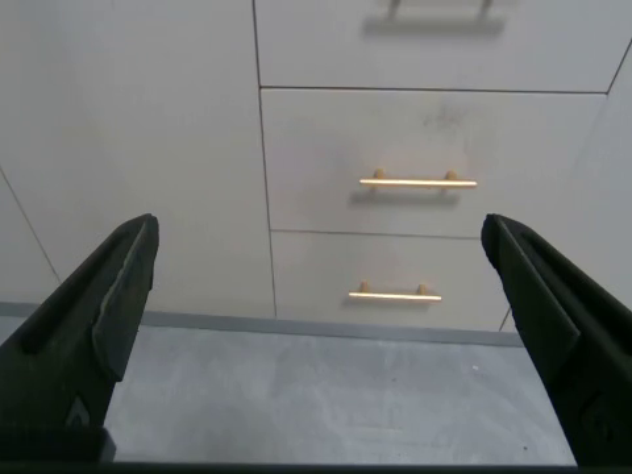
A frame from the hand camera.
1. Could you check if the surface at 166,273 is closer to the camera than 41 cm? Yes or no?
No.
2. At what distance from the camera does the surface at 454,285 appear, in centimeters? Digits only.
75.1
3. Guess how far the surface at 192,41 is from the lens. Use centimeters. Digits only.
49.3
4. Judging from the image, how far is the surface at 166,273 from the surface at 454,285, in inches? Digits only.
20.0
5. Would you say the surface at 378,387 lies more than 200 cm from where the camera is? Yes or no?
No.
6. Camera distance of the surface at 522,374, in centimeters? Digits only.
80.0
